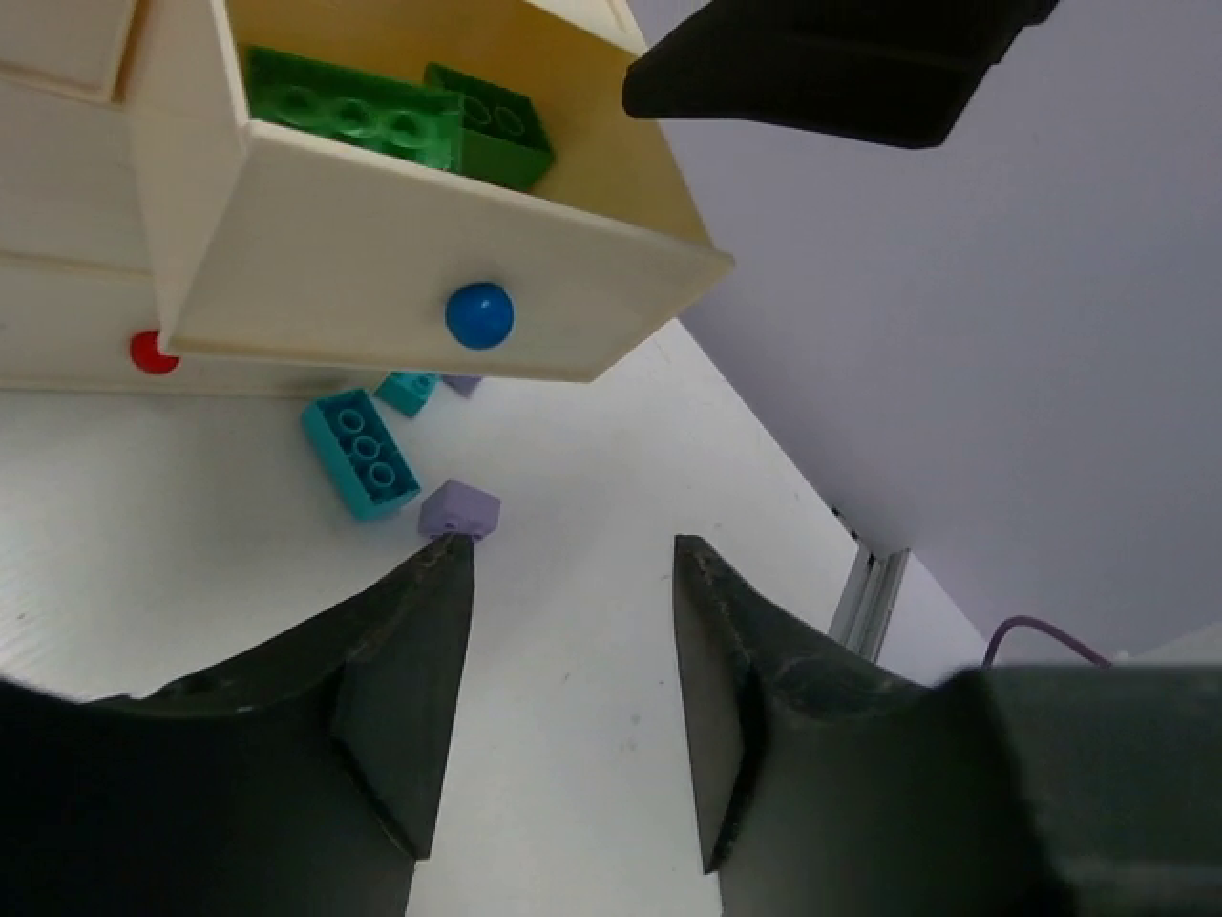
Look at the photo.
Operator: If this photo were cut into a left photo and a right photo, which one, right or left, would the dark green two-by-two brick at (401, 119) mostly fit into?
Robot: left
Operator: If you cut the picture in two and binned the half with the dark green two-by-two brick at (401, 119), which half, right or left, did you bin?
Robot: left
